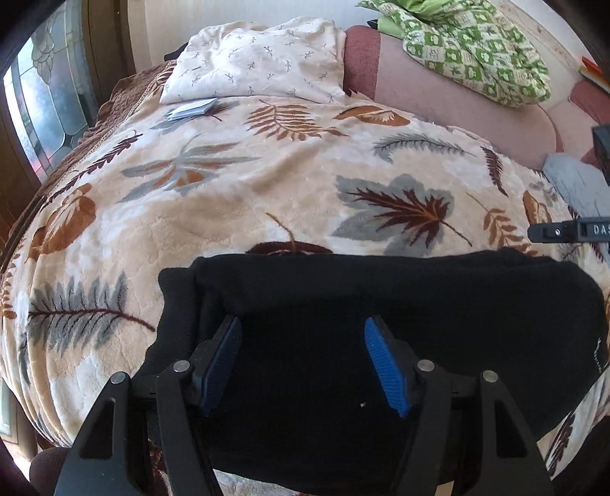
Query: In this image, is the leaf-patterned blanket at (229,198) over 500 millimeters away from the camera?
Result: No.
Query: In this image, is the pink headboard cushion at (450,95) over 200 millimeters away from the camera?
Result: Yes.
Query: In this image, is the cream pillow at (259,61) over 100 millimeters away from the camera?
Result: Yes.
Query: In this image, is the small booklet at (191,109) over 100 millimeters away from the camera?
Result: Yes.
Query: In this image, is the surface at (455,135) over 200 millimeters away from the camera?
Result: Yes.
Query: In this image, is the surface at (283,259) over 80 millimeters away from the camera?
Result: Yes.
